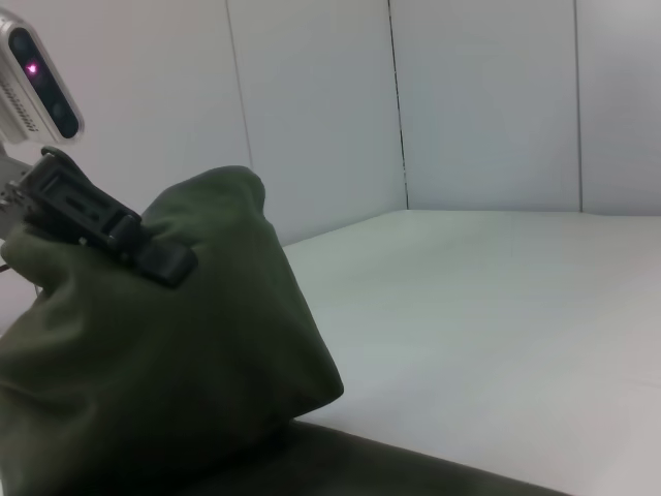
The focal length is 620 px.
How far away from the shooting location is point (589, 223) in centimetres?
100.3

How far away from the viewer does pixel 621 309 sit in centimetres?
61.9

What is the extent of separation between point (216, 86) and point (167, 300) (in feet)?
2.400

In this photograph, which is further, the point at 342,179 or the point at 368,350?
the point at 342,179

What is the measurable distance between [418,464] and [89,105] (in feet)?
2.321

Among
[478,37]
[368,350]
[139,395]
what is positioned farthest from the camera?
[478,37]

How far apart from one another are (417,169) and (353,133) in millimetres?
171

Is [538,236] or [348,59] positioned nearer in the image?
[538,236]

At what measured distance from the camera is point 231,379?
0.379 metres

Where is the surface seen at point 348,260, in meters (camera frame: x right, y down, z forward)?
(0.019, 0.015, 0.963)

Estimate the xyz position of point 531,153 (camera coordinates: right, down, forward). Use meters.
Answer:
(0.348, -0.174, 1.124)

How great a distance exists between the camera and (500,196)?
47.05 inches

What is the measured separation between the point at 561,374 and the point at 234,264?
0.923ft

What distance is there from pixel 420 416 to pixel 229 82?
73.8 centimetres

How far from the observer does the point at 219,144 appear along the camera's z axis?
1.027m

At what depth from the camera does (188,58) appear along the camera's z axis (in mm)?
974

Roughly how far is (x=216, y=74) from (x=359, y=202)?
1.318 ft

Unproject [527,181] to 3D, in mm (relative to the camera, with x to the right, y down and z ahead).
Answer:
(347, -127, 1145)

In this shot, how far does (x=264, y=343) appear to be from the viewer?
0.383 meters

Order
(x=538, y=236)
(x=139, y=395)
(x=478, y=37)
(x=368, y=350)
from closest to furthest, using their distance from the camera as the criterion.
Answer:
(x=139, y=395)
(x=368, y=350)
(x=538, y=236)
(x=478, y=37)

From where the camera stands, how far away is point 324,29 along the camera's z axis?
116.3 cm

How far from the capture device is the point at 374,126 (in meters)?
1.281
